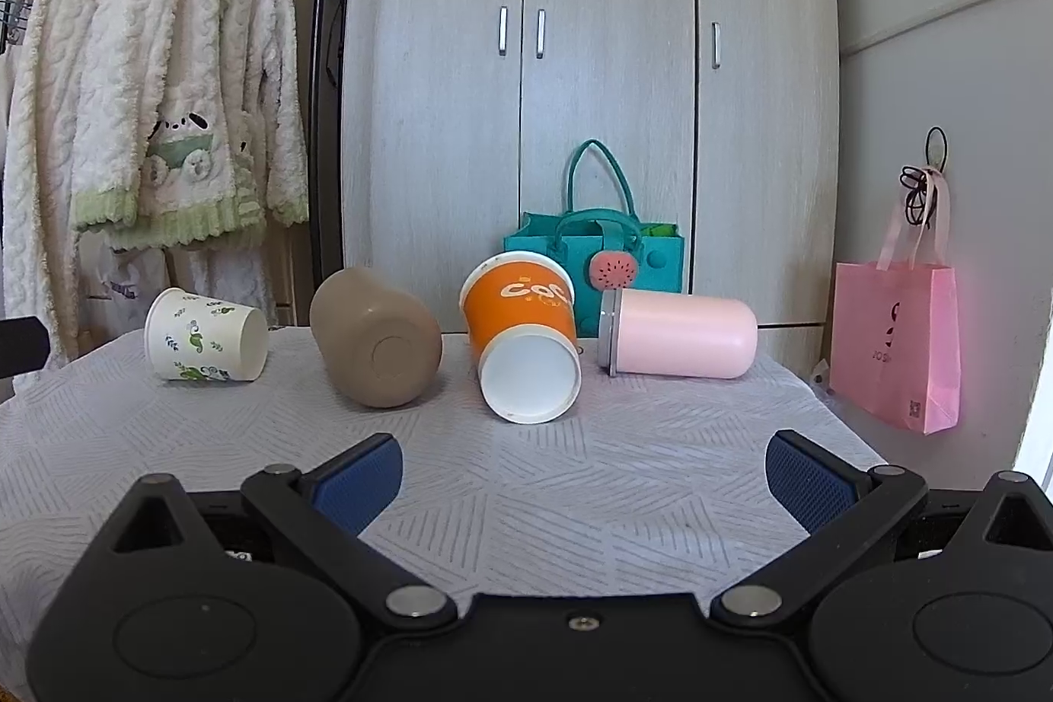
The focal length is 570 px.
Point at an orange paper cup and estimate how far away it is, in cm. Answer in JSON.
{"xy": [518, 298], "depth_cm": 35.8}
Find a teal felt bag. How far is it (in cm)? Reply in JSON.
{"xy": [572, 237], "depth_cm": 90.5}
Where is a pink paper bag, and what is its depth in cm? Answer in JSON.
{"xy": [894, 316], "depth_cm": 85.9}
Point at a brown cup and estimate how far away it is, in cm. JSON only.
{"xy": [378, 336], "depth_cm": 31.7}
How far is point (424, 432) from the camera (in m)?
0.307
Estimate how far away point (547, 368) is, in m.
0.326
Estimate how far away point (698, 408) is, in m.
0.360
